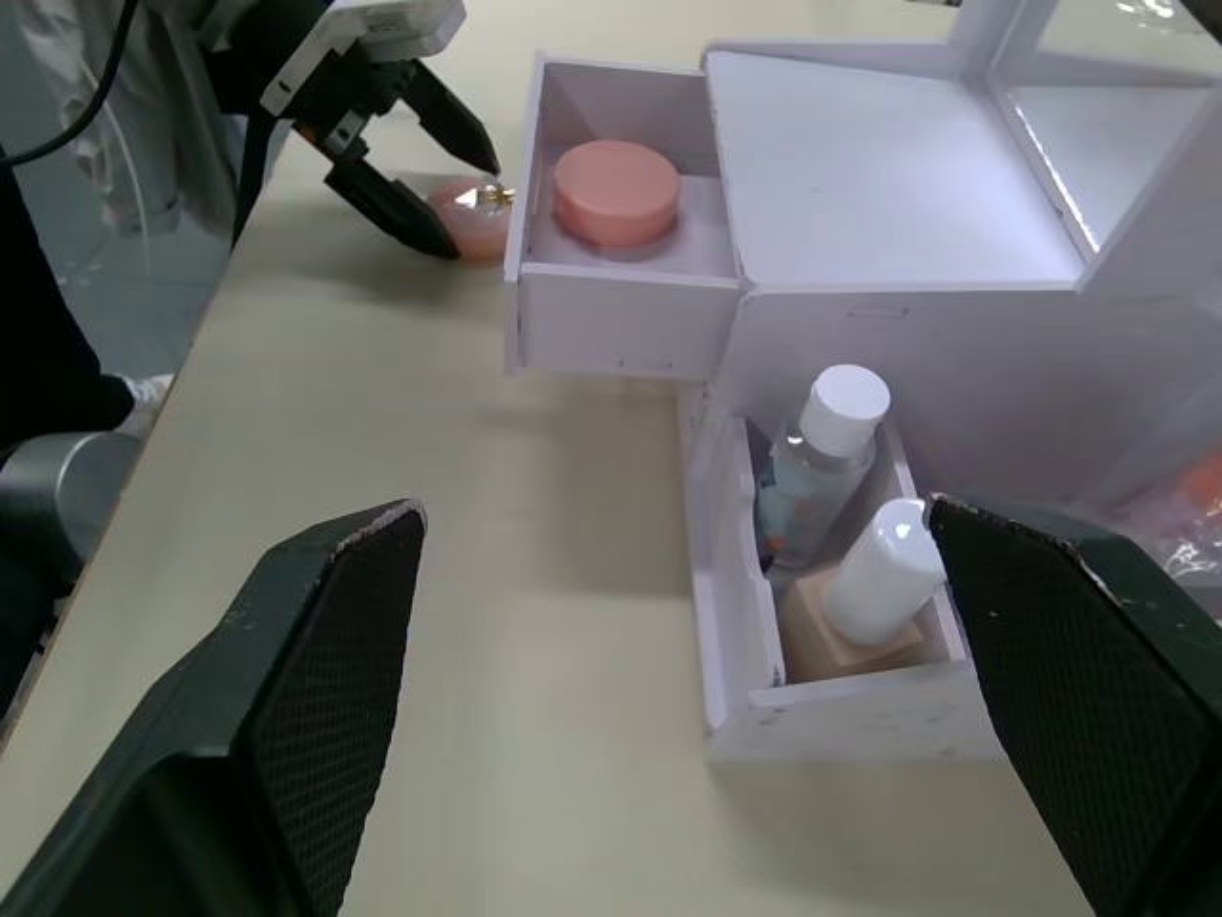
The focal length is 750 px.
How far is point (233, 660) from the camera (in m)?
0.06
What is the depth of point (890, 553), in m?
0.21
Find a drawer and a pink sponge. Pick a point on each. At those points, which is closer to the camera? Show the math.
Drawer: at (646, 310), depth ~ 27.1 cm
Pink sponge: at (617, 190), depth ~ 32.9 cm
Compare the depths: 27.1 < 32.9
Closer: drawer
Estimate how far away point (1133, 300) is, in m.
0.25
